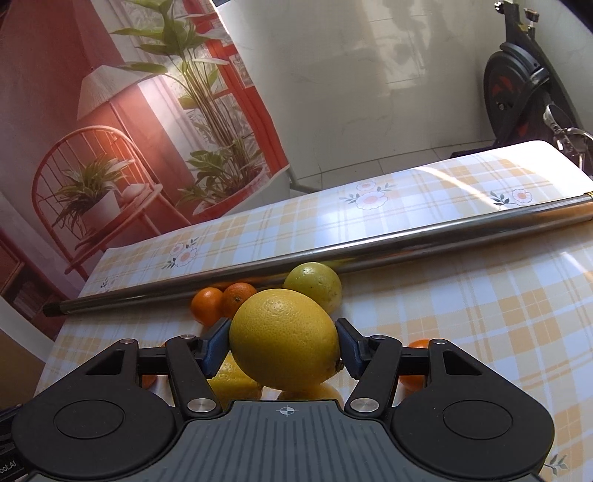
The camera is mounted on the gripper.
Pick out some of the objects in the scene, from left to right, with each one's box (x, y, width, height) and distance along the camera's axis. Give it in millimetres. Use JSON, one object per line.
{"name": "metal pole", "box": [44, 193, 549, 123], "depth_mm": 232}
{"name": "yellow lemon", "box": [208, 352, 54, 57], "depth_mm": 173}
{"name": "yellow lemon", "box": [229, 289, 111, 101], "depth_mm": 110}
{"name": "yellow lemon", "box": [283, 262, 59, 51], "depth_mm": 216}

